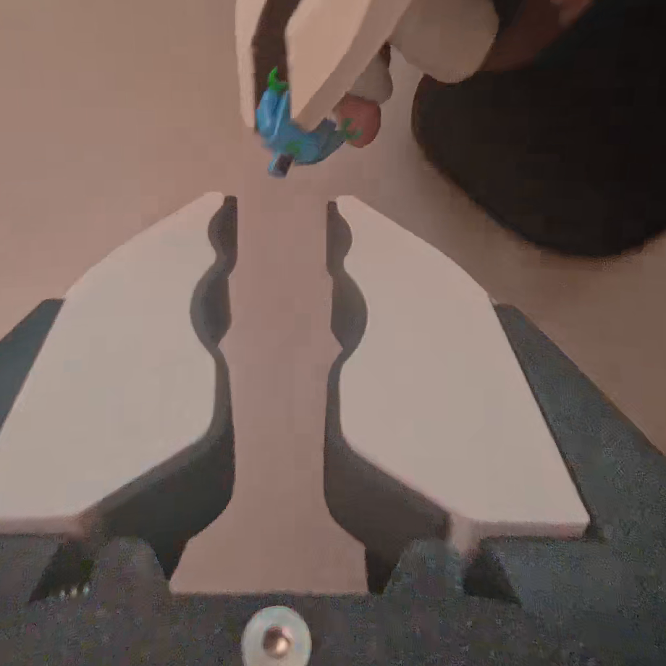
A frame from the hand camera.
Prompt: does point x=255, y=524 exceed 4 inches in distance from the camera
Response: yes

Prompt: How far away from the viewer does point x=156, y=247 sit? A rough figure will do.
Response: 4 inches

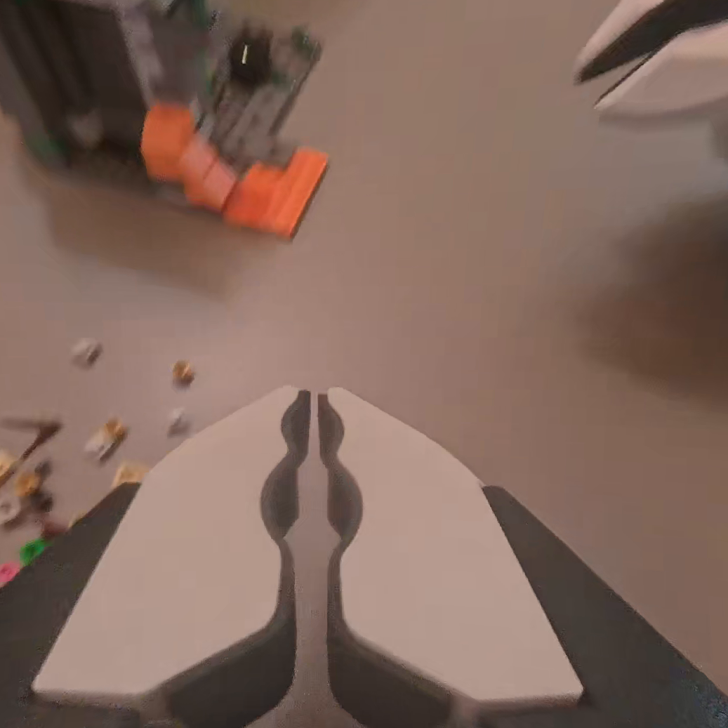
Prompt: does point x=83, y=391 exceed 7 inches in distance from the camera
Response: yes

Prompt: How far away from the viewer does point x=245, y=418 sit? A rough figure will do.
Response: 4 inches

